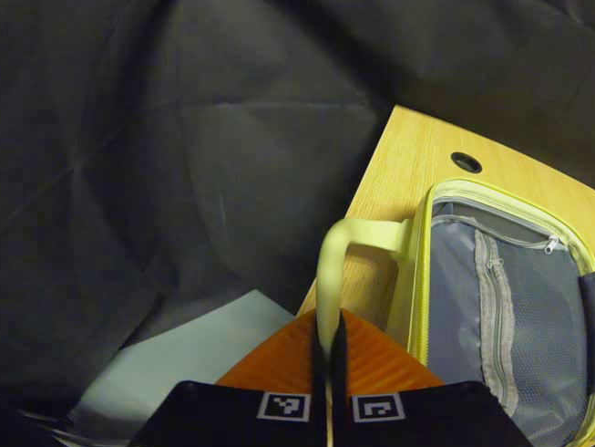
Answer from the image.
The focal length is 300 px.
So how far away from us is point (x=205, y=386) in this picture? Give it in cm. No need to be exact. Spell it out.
Seven centimetres.
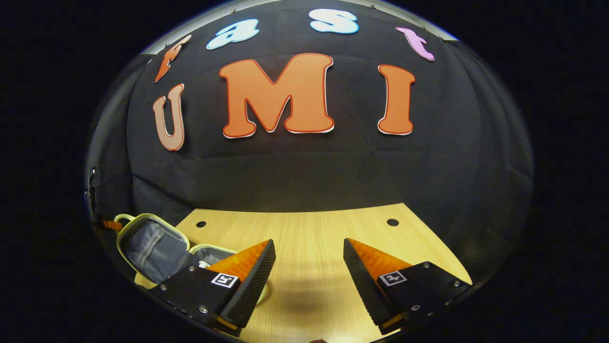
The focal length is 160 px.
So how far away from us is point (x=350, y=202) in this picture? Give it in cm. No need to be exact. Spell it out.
Fifty-nine centimetres.
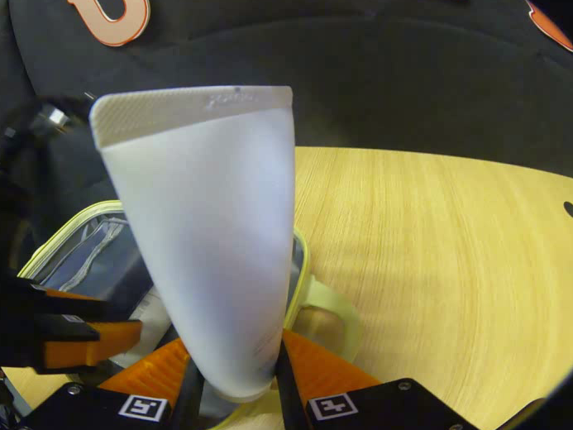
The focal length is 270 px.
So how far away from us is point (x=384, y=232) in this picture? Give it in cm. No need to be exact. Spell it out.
Thirty-five centimetres.
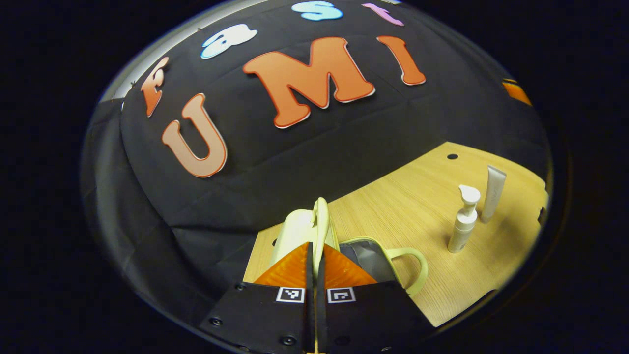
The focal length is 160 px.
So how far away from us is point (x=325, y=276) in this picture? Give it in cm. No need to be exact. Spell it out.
Nine centimetres.
